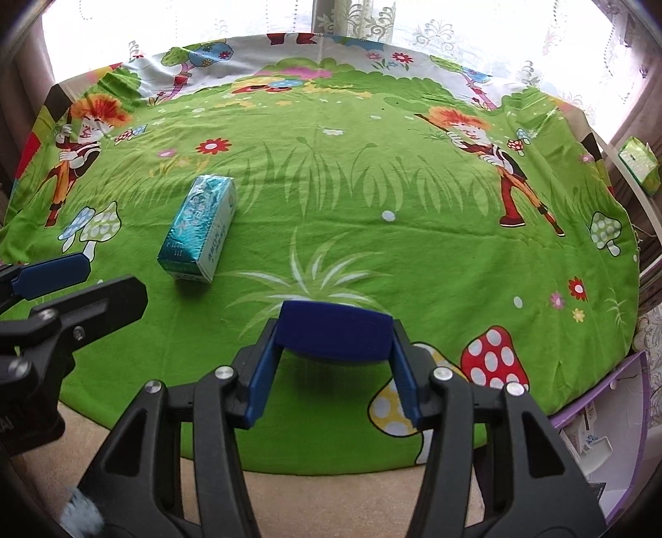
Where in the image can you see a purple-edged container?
(600, 418)

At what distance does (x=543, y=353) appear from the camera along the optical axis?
0.132 m

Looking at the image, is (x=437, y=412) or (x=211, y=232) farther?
(x=211, y=232)

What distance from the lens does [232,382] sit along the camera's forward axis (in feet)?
0.232

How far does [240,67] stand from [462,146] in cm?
42.5

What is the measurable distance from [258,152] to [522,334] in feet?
0.881

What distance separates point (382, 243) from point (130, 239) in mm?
196

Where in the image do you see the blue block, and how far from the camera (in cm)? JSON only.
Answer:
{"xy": [335, 327], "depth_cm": 10.1}

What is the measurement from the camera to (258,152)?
8.59 inches

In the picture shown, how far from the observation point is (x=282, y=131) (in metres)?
0.242

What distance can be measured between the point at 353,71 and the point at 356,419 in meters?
0.504

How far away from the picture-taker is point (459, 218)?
7.59 inches

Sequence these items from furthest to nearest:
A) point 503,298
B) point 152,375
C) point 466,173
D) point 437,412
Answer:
point 466,173 > point 503,298 > point 152,375 > point 437,412

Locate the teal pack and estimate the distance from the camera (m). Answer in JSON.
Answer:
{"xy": [199, 234], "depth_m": 0.132}

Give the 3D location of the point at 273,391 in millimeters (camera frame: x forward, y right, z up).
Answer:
(116, -32, -69)

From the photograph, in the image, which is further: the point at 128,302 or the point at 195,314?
the point at 195,314

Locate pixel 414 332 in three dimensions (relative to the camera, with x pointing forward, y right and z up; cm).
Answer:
(13.9, 4.6, -4.4)

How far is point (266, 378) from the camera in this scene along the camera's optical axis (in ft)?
0.274

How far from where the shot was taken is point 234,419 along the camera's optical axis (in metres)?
0.061

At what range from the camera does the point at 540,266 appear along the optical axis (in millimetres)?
175
